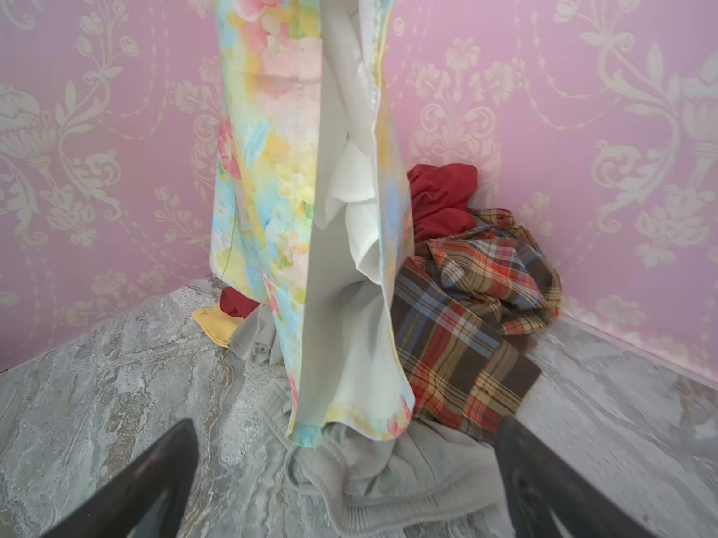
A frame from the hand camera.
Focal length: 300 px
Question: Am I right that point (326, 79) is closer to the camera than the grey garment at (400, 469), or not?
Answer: yes

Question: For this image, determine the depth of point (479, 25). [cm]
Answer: 39.9 centimetres

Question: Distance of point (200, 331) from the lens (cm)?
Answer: 44.7 centimetres

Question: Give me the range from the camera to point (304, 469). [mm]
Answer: 261 millimetres

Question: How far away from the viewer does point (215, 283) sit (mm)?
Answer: 537 millimetres

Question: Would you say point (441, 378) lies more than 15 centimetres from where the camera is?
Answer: yes

